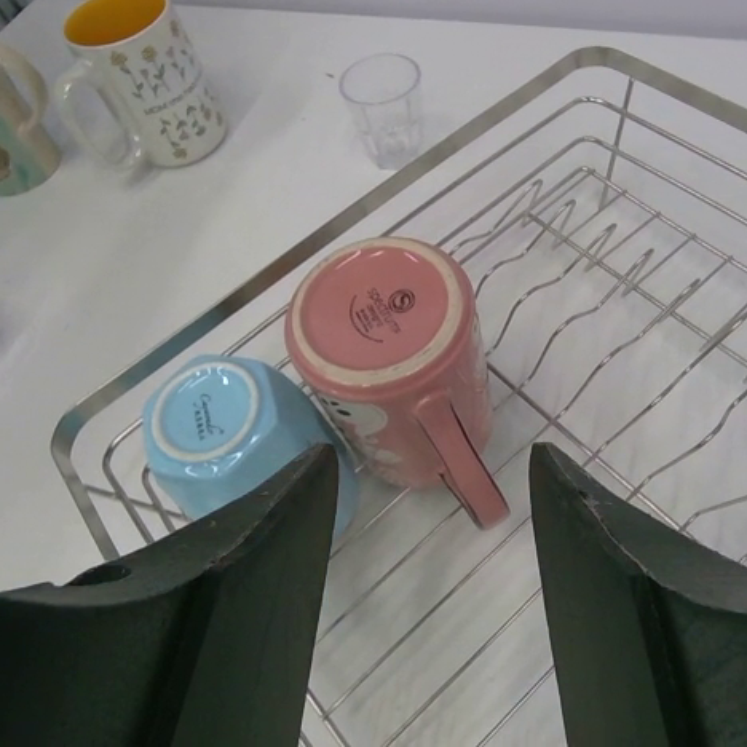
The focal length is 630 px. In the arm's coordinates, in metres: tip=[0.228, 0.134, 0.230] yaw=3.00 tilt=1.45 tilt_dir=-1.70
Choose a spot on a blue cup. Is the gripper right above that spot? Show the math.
Blue cup: pixel (229, 420)
Going straight down, the gripper lands at: (486, 632)
Gap right in the image ≈ -0.099 m
Gap up in the image ≈ 0.062 m
Image right, in the arm's axes = (cos(yaw), sin(yaw)) = (cos(3.00), sin(3.00)) = (-0.990, 0.141)
Image up, in the arm's axes = (-sin(yaw), cos(yaw)) = (-0.141, -0.990)
Move = gap right · image right + gap up · image up = -0.099 · (-0.990, 0.141) + 0.062 · (-0.141, -0.990) = (0.089, -0.075) m
Goal = tip + move = (0.228, 0.134) + (0.089, -0.075) = (0.317, 0.059) m
Distance to move = √(0.089² + (-0.075)²) = 0.116 m
Lined up (within 0.02 m)? 0.116 ≥ 0.02, so no
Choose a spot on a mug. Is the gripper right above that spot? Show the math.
Mug: pixel (380, 328)
Going straight down, the gripper lands at: (486, 632)
Gap right in the image ≈ -0.034 m
Gap up in the image ≈ 0.100 m
Image right, in the arm's axes = (cos(yaw), sin(yaw)) = (cos(3.00), sin(3.00)) = (-0.990, 0.141)
Image up, in the arm's axes = (-sin(yaw), cos(yaw)) = (-0.141, -0.990)
Move = gap right · image right + gap up · image up = -0.034 · (-0.990, 0.141) + 0.100 · (-0.141, -0.990) = (0.020, -0.104) m
Goal = tip + move = (0.228, 0.134) + (0.020, -0.104) = (0.248, 0.030) m
Distance to move = √(0.020² + (-0.104)²) = 0.106 m
Lined up (within 0.02 m)? 0.106 ≥ 0.02, so no
